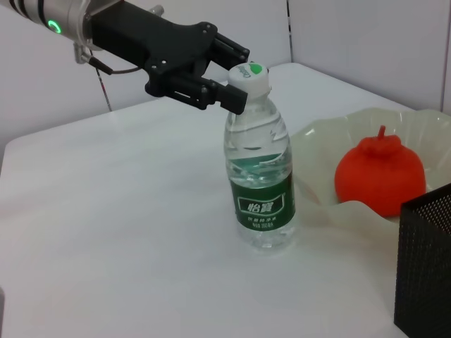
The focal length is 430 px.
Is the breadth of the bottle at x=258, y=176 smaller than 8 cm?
yes
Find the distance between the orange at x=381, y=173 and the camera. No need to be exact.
~42 cm
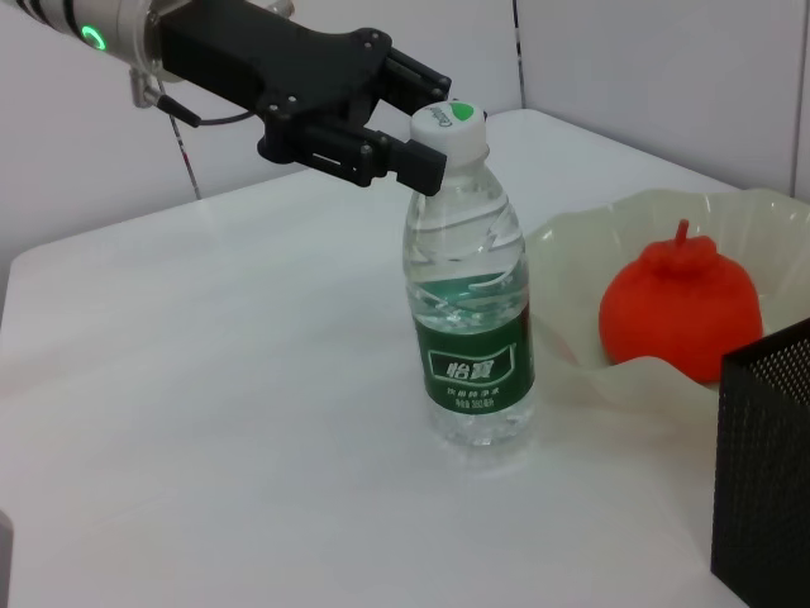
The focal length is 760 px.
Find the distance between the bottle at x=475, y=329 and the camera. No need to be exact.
~38 cm
